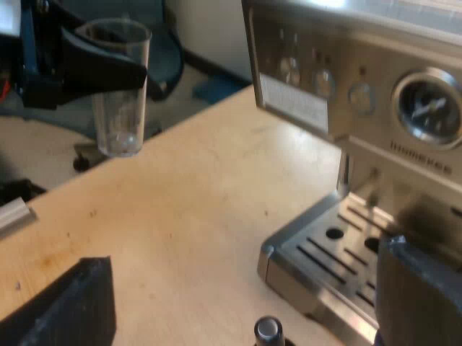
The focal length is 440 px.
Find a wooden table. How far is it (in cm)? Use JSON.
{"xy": [181, 216], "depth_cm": 60.5}
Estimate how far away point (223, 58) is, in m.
2.228
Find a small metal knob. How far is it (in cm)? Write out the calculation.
Position in the image: (268, 330)
Edge pixels: (254, 331), (282, 331)
Apparent size = 282 - 254 = 28 px
Physical size ≈ 2.4 cm
Depth = focal length * physical size / apparent size = 440 * 2.4 / 28 = 37.7 cm
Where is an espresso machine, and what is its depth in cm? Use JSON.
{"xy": [361, 87], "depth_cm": 25.3}
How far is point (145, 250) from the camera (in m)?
0.567
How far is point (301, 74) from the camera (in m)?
0.290
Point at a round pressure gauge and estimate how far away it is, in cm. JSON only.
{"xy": [430, 108], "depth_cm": 22.6}
